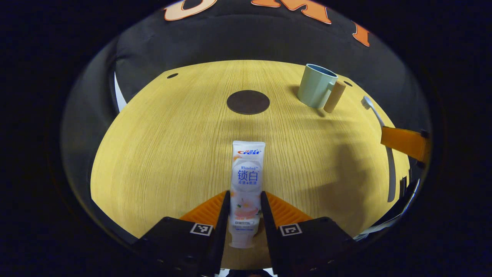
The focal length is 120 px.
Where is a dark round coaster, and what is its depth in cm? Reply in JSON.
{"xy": [248, 102], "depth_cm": 26.0}
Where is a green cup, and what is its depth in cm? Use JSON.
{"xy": [318, 80], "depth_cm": 18.6}
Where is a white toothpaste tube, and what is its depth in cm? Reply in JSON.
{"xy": [248, 150], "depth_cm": 13.5}
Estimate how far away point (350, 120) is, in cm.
23.5
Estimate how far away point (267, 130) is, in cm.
21.3
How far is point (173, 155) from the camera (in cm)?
18.6
